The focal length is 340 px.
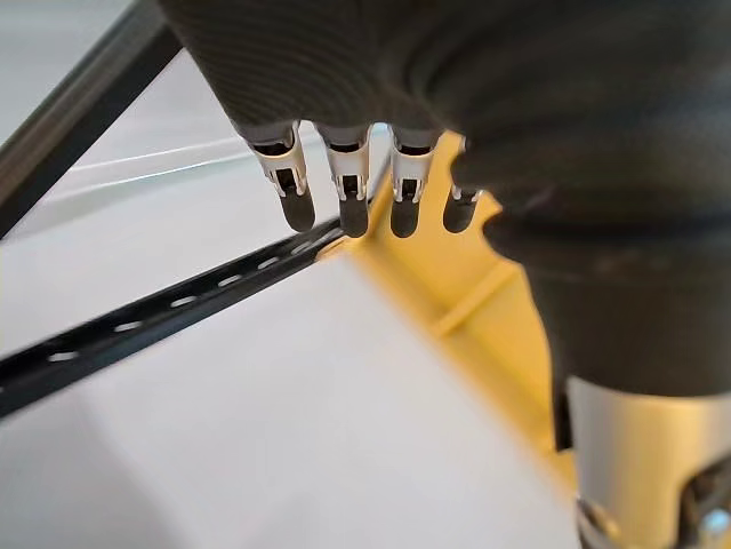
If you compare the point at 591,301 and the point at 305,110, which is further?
the point at 305,110

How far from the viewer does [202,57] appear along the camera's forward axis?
0.074 metres

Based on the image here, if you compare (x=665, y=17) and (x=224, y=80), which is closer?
(x=665, y=17)

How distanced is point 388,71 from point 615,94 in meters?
0.040

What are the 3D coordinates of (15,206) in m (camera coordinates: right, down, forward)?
(-0.161, -0.036, 0.153)

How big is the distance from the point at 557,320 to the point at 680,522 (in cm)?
5.8

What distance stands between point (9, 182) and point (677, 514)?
25.1 cm

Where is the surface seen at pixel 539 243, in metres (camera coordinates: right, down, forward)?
(0.030, -0.008, 0.063)

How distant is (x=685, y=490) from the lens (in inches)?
2.85

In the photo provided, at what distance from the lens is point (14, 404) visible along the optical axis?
6.56 inches

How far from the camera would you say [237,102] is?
0.275 ft

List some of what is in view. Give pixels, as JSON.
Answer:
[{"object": "black slotted rail", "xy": [171, 307]}]

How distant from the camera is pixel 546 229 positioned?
0.205 ft

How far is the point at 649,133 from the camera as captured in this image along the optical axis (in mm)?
50

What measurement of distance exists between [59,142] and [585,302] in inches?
7.94

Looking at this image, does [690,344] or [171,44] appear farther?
[171,44]

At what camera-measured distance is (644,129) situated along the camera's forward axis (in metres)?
0.050

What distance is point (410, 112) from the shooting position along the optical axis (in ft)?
0.260
